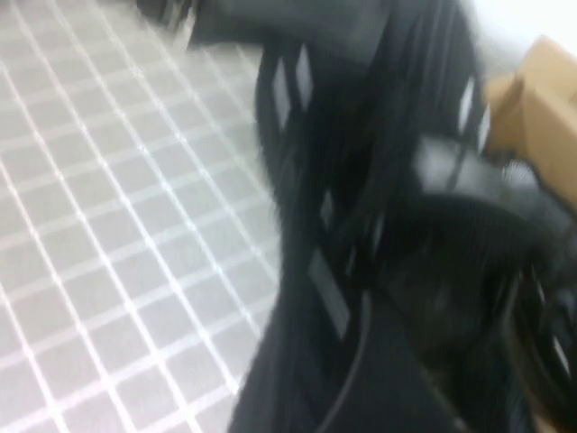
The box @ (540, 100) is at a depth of 48.0 cm.
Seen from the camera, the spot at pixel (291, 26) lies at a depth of 23.0 cm.
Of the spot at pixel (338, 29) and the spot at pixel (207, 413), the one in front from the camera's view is the spot at pixel (338, 29).
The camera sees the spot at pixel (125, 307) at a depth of 43.2 cm.
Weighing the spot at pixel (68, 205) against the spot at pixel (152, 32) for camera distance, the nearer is the spot at pixel (68, 205).
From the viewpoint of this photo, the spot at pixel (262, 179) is 53.0 cm away.
